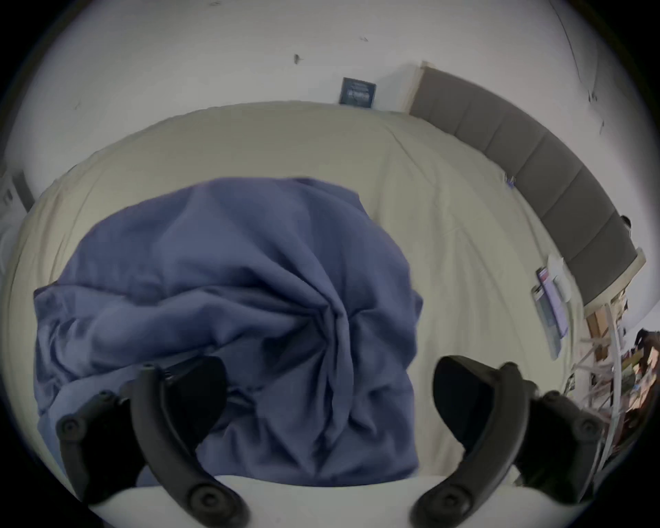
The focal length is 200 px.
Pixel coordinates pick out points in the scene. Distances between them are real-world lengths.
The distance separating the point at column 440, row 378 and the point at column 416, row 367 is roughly 10.2 centimeters.
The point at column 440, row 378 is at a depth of 7.1 centimeters.
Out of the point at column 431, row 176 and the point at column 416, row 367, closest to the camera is the point at column 416, row 367.
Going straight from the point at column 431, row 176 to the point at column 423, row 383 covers 44.0 centimeters.
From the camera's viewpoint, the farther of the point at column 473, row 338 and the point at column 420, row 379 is the point at column 473, row 338.
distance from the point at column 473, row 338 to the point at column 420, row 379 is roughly 10.3 centimeters
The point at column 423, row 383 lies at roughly 15.0 centimeters from the camera.
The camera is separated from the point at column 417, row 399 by 14.1 centimeters.
